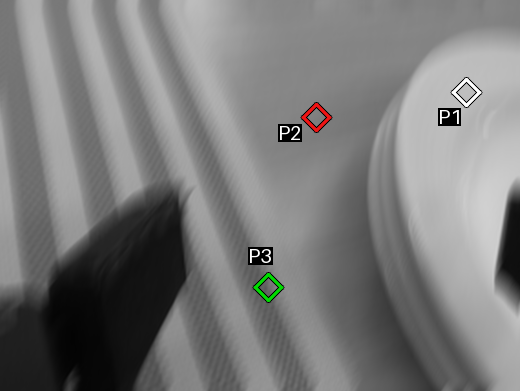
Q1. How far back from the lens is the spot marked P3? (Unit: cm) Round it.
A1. approximately 16 centimeters

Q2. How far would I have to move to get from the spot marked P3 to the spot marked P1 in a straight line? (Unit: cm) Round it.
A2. approximately 12 centimeters

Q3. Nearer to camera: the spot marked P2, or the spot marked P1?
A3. the spot marked P1

